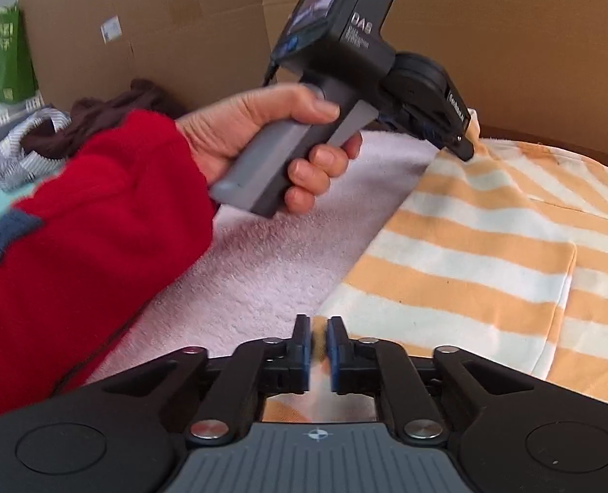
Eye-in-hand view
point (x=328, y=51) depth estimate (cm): 18.1
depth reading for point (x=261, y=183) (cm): 22.4
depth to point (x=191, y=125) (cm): 22.2
